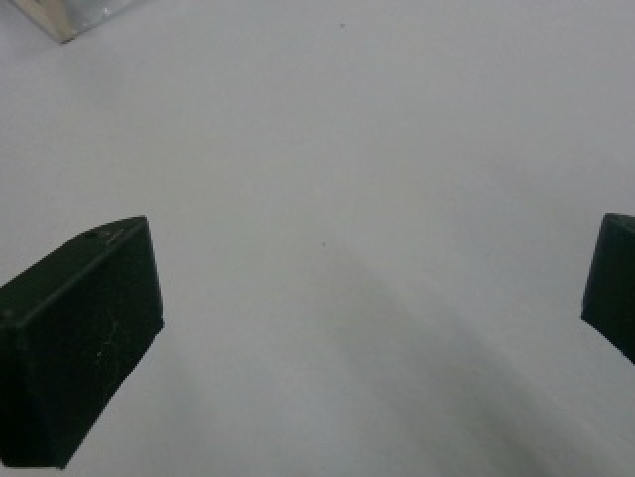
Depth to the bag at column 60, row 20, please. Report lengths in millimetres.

296 millimetres

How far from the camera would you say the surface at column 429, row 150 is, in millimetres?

188 millimetres

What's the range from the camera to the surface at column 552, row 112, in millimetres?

186 millimetres

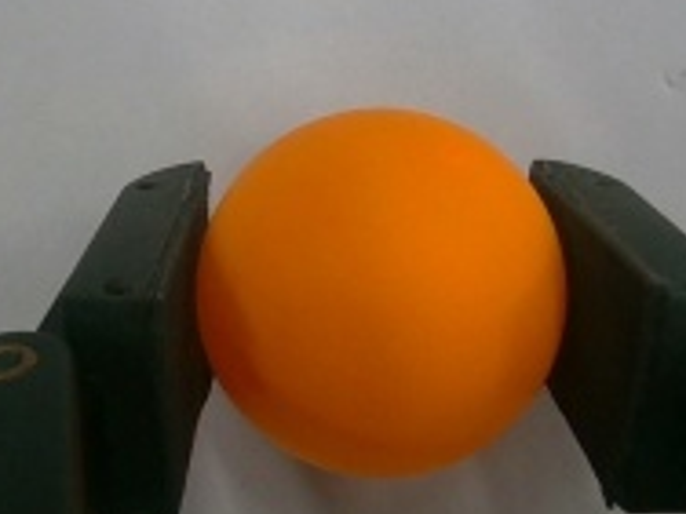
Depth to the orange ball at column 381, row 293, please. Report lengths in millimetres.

77 millimetres

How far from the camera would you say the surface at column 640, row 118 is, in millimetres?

116 millimetres

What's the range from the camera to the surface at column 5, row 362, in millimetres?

69 millimetres

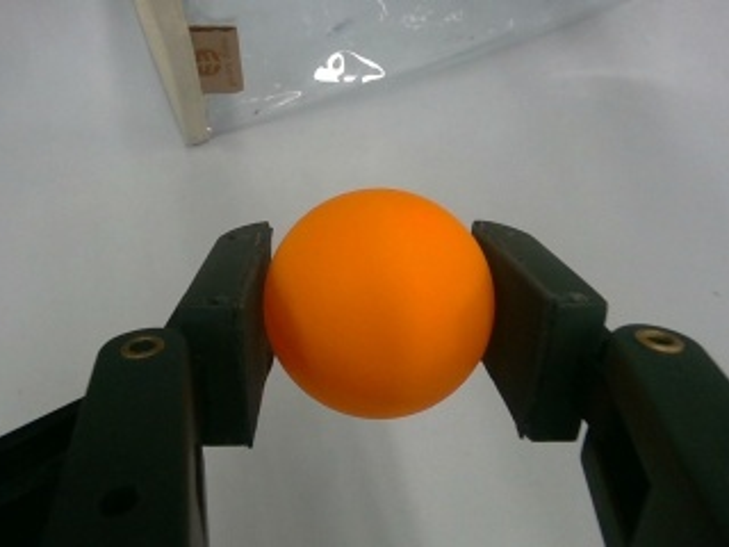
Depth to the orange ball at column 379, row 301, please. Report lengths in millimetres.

83 millimetres

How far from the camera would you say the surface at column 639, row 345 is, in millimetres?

73 millimetres

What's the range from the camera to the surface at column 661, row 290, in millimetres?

211 millimetres

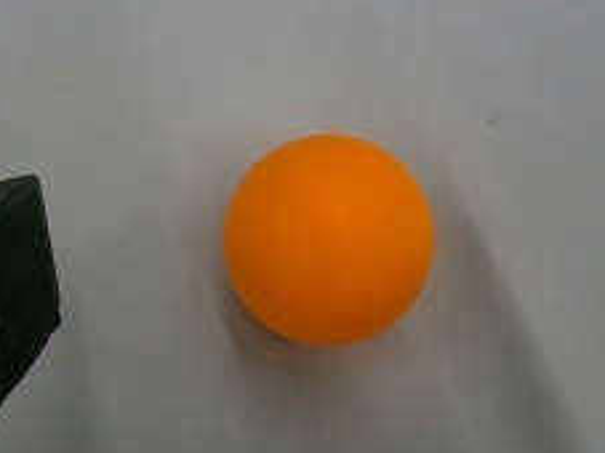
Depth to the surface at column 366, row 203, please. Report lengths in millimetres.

101 millimetres

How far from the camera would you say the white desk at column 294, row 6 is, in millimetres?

150 millimetres

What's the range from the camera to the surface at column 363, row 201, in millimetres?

101 millimetres

